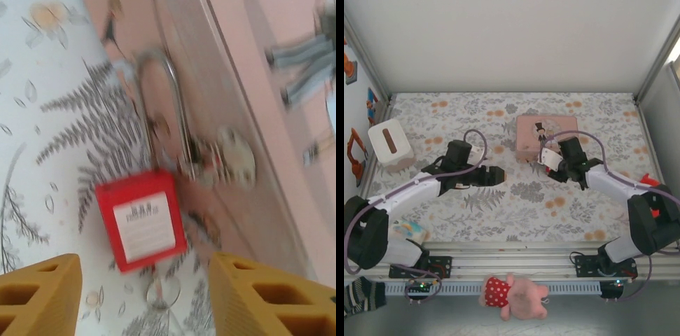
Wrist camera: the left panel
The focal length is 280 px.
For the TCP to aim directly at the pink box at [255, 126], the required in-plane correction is 0.037 m right and 0.044 m up.
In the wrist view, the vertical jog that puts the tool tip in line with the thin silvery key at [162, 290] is 0.073 m down.
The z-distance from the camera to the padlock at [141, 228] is 0.138 m.
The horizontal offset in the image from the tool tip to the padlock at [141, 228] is 0.002 m left.
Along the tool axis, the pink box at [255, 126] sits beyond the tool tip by 0.020 m.
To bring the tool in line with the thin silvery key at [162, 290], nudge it right.
